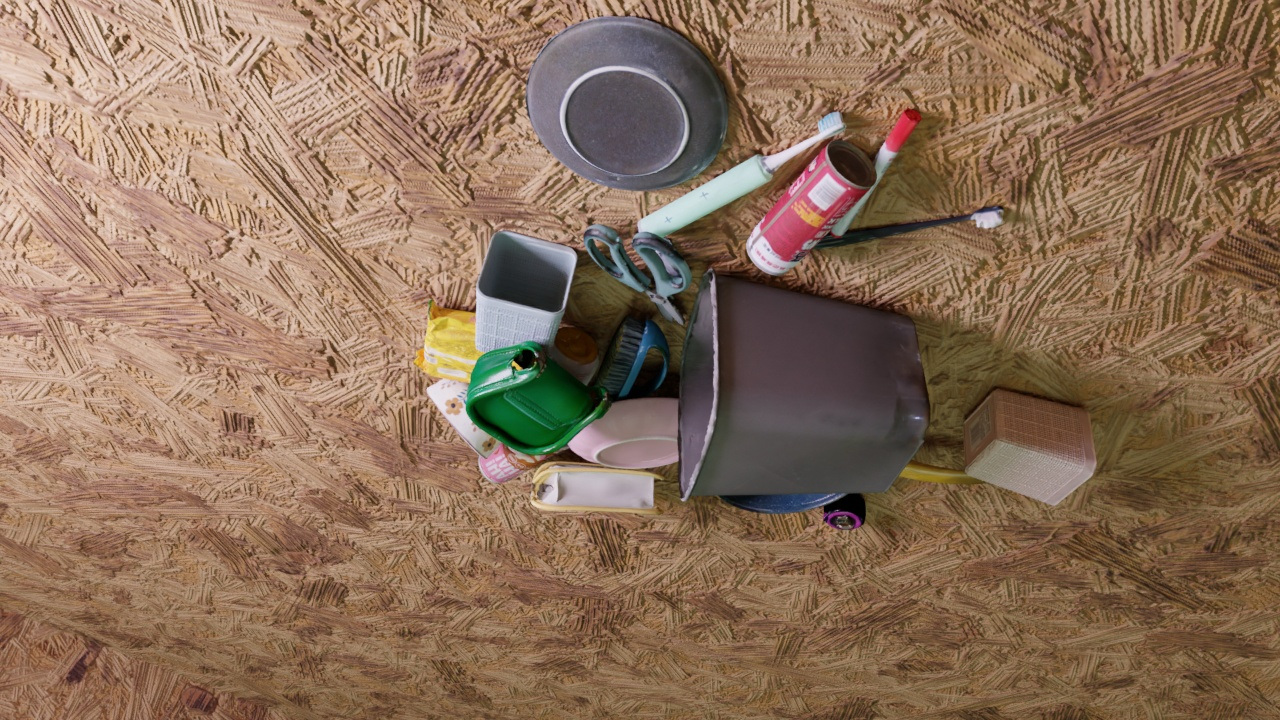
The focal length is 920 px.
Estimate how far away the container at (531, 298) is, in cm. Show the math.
Edges: (506, 230), (506, 347)
True size across the line of sight: about 12.2 cm
Size in the image = 347 - 230 = 117 px
Depth = focal length * true size / size in the image = 920 * 12.2 / 117 = 95.9 cm
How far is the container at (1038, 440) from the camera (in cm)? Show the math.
Edges: (964, 448), (1094, 448)
True size across the line of sight: about 14.7 cm
Size in the image = 1094 - 964 = 130 px
Depth = focal length * true size / size in the image = 920 * 14.7 / 130 = 104.0 cm
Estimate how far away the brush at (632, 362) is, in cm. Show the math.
Edges: (632, 316), (632, 397)
True size across the line of sight: about 9.2 cm
Size in the image = 397 - 316 = 81 px
Depth = focal length * true size / size in the image = 920 * 9.2 / 81 = 104.5 cm
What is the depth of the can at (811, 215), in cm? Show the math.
Edges: (862, 151), (756, 266)
True size across the line of sight: about 14.1 cm
Size in the image = sqrt((862 - 756)^2 + (266 - 151)^2) = 156 px
Depth = focal length * true size / size in the image = 920 * 14.1 / 156 = 83.2 cm
